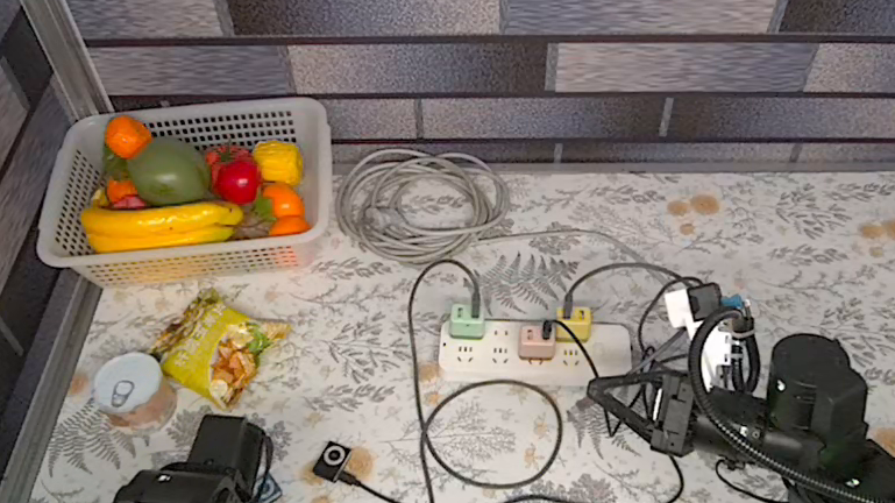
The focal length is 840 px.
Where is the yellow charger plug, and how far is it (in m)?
(581, 320), 0.983 m
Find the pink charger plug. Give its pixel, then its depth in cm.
(535, 349), 98.7 cm
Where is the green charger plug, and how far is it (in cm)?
(463, 326), 98.9 cm
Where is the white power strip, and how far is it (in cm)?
(496, 354), 100.2 cm
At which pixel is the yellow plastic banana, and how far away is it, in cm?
(113, 227), 106.5 cm
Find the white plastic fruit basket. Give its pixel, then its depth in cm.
(304, 124), 118.0 cm
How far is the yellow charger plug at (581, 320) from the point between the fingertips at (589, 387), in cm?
21.6
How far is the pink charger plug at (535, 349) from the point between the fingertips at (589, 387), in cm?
21.8
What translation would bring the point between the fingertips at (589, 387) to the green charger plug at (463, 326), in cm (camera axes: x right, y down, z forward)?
-12.0, -3.5, 21.8
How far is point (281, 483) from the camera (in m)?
0.932
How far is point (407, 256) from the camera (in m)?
1.121
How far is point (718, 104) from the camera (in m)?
1.201
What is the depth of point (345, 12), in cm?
108.2
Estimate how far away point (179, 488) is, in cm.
62.9
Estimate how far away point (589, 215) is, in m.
1.180
